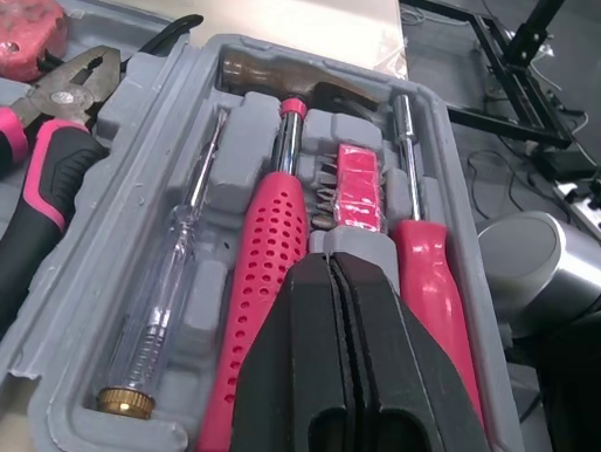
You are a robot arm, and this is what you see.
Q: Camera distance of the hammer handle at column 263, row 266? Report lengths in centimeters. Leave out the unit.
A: 13.7
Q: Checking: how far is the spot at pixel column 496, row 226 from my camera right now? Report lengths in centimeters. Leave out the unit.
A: 35.9
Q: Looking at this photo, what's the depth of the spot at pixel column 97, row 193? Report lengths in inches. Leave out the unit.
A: 5.3
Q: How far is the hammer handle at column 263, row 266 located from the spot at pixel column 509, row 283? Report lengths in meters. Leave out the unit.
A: 0.243
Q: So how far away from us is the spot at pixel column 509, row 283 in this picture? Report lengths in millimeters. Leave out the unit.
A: 322
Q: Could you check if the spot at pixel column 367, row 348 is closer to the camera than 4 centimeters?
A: No.
